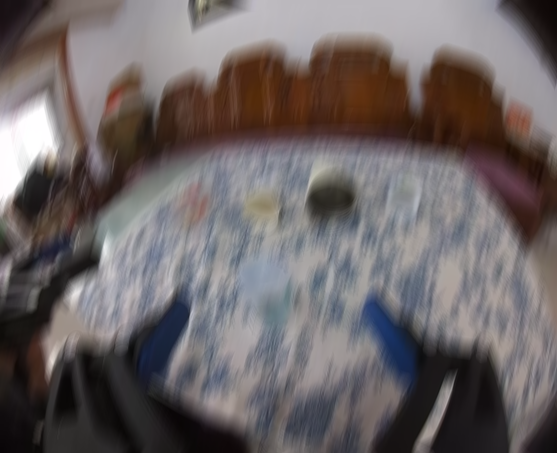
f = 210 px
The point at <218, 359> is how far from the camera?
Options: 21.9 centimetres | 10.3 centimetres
21.9 centimetres
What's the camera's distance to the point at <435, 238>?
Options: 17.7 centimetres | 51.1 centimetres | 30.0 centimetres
30.0 centimetres
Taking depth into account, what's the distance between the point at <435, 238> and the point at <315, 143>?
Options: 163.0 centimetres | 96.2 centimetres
96.2 centimetres
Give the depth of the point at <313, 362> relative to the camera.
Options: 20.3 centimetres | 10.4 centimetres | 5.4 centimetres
20.3 centimetres
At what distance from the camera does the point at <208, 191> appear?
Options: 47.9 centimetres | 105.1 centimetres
47.9 centimetres
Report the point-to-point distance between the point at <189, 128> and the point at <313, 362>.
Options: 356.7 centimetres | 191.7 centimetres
191.7 centimetres
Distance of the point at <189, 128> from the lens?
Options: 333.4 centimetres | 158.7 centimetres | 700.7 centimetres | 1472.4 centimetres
158.7 centimetres
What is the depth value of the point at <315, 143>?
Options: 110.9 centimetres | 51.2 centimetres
110.9 centimetres
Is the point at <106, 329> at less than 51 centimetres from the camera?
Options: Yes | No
Yes
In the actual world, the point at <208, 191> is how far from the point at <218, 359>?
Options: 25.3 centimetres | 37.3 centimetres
37.3 centimetres
